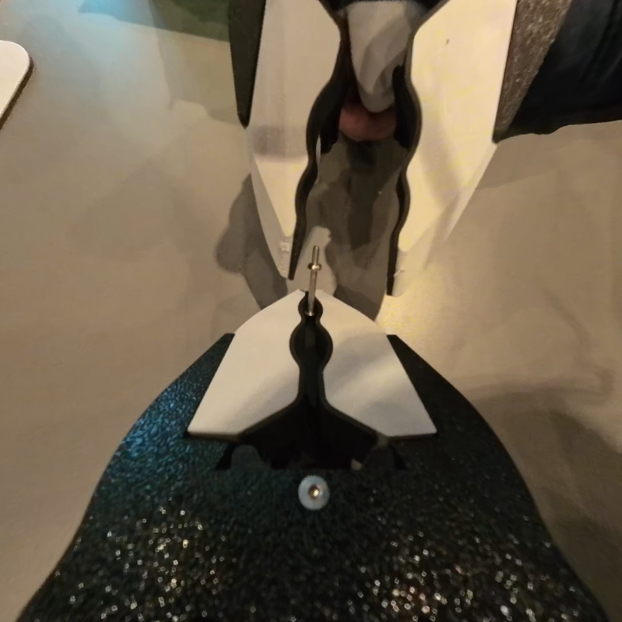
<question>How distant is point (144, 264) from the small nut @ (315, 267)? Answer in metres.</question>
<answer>About 0.111 m.</answer>
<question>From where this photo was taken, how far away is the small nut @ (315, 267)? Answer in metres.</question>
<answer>About 0.115 m.</answer>
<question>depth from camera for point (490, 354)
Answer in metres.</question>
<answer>About 0.137 m.</answer>
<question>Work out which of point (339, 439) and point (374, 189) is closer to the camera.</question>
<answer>Point (339, 439).</answer>
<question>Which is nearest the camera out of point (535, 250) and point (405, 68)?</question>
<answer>Point (405, 68).</answer>
